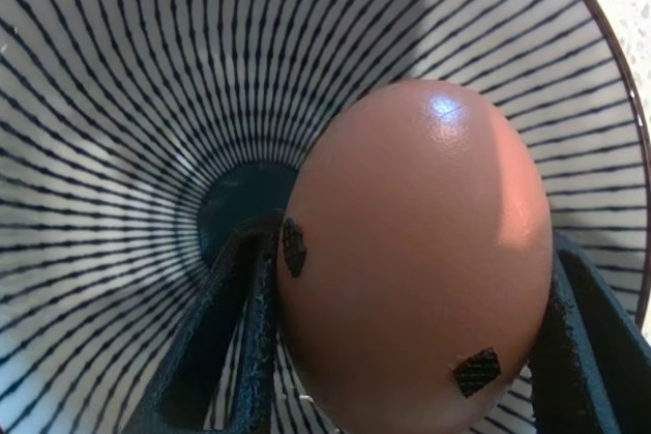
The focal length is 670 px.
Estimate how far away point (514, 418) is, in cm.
12.6
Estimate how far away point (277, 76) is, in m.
0.132
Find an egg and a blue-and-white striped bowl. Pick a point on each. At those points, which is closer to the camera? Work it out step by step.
Egg: at (416, 226), depth ≈ 8.9 cm
Blue-and-white striped bowl: at (182, 24), depth ≈ 11.3 cm
Depths: 8.9 < 11.3
Answer: egg
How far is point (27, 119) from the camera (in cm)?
9.7
